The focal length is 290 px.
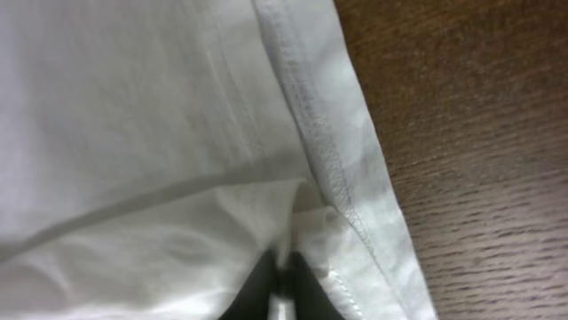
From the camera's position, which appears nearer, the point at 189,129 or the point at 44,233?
the point at 189,129

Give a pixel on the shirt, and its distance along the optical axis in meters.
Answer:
[134,133], 0.115 meters

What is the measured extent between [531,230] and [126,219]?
0.491 feet

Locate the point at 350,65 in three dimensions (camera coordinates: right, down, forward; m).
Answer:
(0.021, -0.029, 0.089)

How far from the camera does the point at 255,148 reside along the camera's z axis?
0.337 feet

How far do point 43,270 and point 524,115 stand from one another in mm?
210

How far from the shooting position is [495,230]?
0.091 meters

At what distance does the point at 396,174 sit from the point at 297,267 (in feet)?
0.144

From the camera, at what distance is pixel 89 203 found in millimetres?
128

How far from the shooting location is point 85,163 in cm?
12.3

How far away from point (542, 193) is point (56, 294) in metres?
0.209

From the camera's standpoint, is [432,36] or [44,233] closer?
[432,36]

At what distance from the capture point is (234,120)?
0.338ft

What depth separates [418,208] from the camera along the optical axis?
95 millimetres

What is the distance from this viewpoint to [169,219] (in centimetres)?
11.9

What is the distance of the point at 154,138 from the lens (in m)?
0.113

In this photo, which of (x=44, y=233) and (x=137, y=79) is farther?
(x=44, y=233)

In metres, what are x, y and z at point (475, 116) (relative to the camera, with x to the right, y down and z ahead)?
(0.058, -0.013, 0.085)
